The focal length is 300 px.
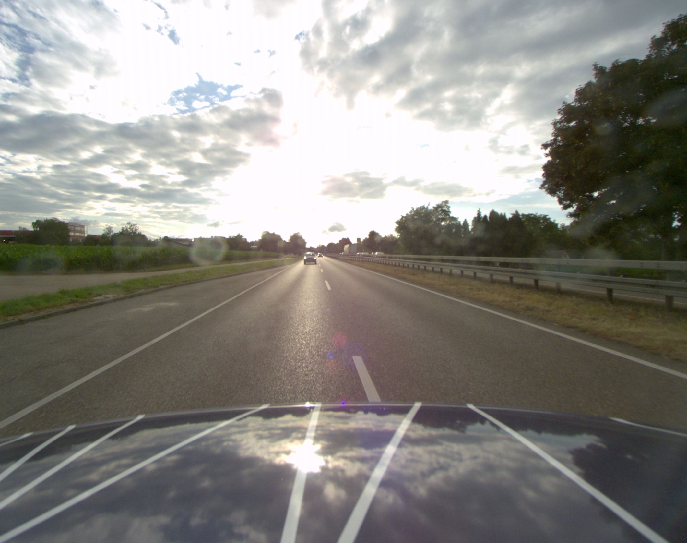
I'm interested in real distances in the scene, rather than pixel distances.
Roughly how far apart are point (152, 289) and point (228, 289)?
10.5 ft

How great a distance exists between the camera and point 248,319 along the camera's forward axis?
24.7ft

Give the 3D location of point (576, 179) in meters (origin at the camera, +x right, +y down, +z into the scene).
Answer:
(14.18, -5.69, 19.19)

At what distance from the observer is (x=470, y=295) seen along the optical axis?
10514 mm

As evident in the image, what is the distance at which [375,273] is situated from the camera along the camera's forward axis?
20794 mm

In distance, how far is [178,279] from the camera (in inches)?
637

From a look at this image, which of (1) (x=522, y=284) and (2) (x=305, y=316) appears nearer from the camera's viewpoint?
(2) (x=305, y=316)

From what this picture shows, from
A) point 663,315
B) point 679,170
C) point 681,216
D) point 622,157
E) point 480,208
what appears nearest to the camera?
point 663,315

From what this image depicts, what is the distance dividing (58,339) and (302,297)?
6849 millimetres

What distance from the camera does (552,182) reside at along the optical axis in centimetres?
2007

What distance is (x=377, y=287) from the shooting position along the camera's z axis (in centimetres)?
1352

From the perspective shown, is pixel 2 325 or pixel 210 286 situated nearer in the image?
pixel 2 325

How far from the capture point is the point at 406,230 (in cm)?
6125

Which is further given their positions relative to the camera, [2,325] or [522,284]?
[522,284]

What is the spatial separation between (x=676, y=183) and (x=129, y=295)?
2554 cm

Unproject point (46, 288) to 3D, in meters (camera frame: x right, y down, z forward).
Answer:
(-12.32, 0.72, 11.26)

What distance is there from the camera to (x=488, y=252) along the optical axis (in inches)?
1835

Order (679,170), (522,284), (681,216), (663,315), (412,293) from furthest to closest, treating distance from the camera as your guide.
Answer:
(681,216), (679,170), (522,284), (412,293), (663,315)

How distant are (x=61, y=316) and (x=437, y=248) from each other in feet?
163

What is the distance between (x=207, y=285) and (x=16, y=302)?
24.8 feet

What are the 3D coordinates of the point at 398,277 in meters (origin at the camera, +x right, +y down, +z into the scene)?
(3.00, 0.33, 17.00)

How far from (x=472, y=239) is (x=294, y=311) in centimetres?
5092

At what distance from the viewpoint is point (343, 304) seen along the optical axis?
9423 millimetres
